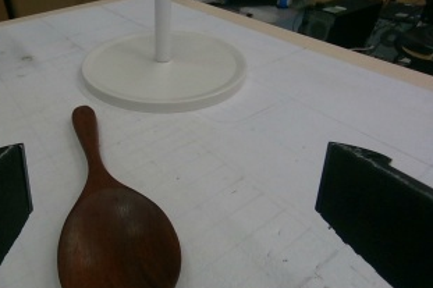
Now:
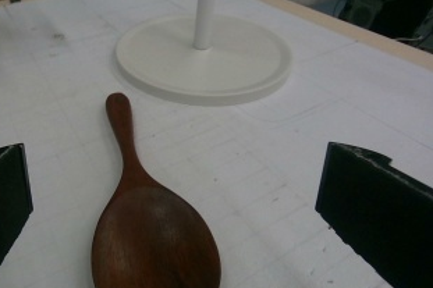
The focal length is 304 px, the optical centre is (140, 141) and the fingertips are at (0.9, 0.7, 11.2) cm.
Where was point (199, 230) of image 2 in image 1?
[162, 225]
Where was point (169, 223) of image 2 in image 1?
[132, 220]
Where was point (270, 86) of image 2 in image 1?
[227, 91]
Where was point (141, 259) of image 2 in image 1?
[106, 255]
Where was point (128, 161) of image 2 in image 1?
[93, 166]
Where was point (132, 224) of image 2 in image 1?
[97, 224]
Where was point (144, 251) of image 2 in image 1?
[109, 247]
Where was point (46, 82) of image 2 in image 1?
[14, 101]
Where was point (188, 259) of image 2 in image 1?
[151, 252]
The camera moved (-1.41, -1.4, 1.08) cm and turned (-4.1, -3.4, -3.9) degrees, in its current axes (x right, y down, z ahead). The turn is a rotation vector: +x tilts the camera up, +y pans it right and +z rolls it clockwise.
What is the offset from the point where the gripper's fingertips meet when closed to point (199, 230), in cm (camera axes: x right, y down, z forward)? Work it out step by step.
Match in image 1: (162, 225)
Lens distortion: small
Without the rotation = (162, 225) rotated by (4.1, 3.4, 3.9) degrees = (175, 204)
Disparity in y = 204 - 230 = -26 px
Pixels from centre = 204 - 141 = 63 px
Depth = (focal length · move down - pixels from centre · move ahead) / disparity = (304 · (-1.4) - 63 · 1.08) / (-26) = (-425.6 - 68.04) / (-26) = -493.64 / (-26) = 19.0 cm
Right of the camera = (x - centre x) · depth / focal length = (199 - 140) · 19.0 / 304 = 3.7 cm
Down from the camera = (y - centre y) · depth / focal length = (230 - 141) · 19.0 / 304 = 5.6 cm
Offset = (right, down, depth) - fingertips = (3.7, 5.6, 19.0) - (0.9, 0.7, 11.2) = (2.8, 4.9, 7.8) cm
Between the fingers? no
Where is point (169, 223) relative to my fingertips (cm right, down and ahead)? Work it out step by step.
Match in image 1: (132, 220)
Lens distortion: small
Without the rotation = (132, 220) rotated by (4.1, 3.4, 3.9) degrees = (145, 197)
Disparity in y = 197 - 223 = -26 px
Pixels from centre = 197 - 141 = 56 px
Depth = (focal length · move down - pixels from centre · move ahead) / disparity = (304 · (-1.4) - 56 · 1.08) / (-26) = (-425.6 - 60.48) / (-26) = -486.08 / (-26) = 18.7 cm
Right of the camera = (x - centre x) · depth / focal length = (169 - 140) · 18.7 / 304 = 1.8 cm
Down from the camera = (y - centre y) · depth / focal length = (223 - 141) · 18.7 / 304 = 5.0 cm
Offset = (right, down, depth) - fingertips = (1.8, 5.0, 18.7) - (0.9, 0.7, 11.2) = (0.9, 4.3, 7.5) cm
Between the fingers? no
